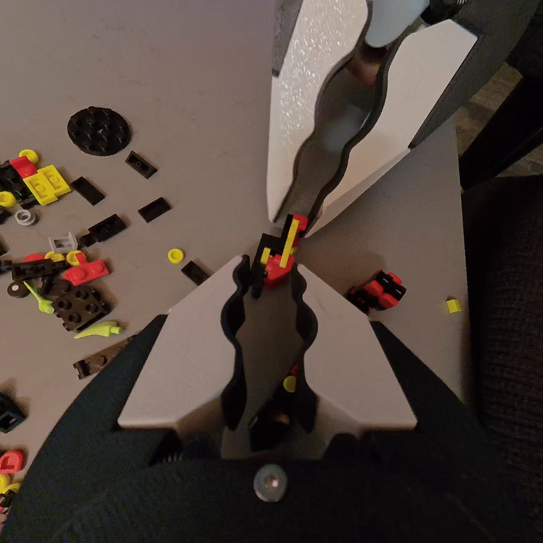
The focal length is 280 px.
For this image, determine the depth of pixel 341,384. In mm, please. Its depth is about 70 mm.
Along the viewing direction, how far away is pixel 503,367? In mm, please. Close to 143 mm.
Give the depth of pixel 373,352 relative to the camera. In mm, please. It's roughly 80 mm from the lens.
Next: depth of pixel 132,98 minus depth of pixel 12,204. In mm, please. Roughly 40 mm.
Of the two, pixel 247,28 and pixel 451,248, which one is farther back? Pixel 247,28 is the farther one.
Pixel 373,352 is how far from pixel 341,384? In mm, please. About 16 mm apart.
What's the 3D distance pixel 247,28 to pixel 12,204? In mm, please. My estimate is 206 mm.
